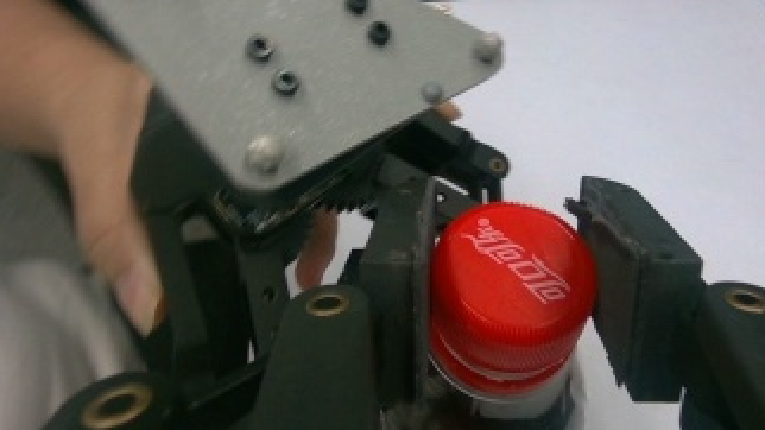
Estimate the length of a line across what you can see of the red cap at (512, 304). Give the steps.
Physical size ≈ 3.2 cm
Edges: (508, 392), (518, 204)
Size in pixels = √((518 - 508)² + (392 - 204)²) = 188 px
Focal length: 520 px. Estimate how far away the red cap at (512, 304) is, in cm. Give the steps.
Depth = focal length · physical size / size in pixels = 520 · 3.2 / 188 = 8.9 cm
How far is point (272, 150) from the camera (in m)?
0.085
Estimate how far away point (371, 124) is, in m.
0.096
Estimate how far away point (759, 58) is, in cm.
47.1
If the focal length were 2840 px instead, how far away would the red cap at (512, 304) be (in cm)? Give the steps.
Depth = focal length · physical size / size in pixels = 2840 · 3.2 / 188 = 48.3 cm
